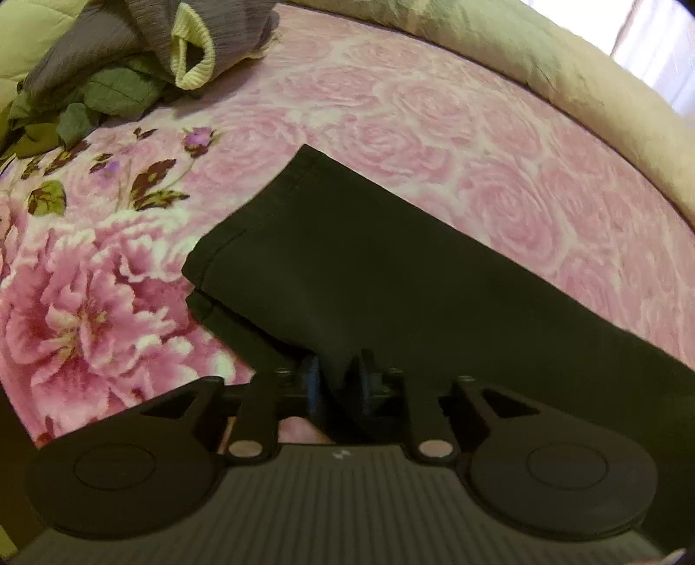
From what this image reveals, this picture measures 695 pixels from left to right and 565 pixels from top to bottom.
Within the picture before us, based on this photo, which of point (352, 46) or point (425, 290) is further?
point (352, 46)

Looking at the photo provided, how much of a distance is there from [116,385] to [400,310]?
184mm

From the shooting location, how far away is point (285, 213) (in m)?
0.21

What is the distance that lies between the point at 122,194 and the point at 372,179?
0.22 m

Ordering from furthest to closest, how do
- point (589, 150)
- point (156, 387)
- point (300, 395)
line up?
point (589, 150) → point (156, 387) → point (300, 395)

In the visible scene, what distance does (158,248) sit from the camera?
20.7cm

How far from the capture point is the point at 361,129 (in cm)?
29.8

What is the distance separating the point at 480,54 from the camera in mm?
428

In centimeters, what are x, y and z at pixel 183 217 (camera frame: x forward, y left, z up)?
(22.2, 11.9, 4.5)

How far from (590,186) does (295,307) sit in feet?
1.37

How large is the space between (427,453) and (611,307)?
0.31 meters

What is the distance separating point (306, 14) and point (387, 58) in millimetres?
245

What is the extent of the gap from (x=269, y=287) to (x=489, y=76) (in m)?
0.51

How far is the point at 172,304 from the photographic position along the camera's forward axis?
18.9 cm

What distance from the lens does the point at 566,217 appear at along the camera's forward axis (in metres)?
0.29

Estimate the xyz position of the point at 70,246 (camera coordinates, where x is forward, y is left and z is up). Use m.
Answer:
(0.197, 0.223, 0.025)

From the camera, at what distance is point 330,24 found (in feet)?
1.50

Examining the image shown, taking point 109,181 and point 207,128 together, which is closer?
point 109,181

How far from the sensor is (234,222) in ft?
0.65

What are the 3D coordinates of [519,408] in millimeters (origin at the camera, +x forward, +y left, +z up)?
(75, -49, -36)

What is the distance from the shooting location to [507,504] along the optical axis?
41 millimetres

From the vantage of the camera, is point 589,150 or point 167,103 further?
point 589,150

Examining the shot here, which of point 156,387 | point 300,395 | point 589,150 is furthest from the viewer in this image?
point 589,150
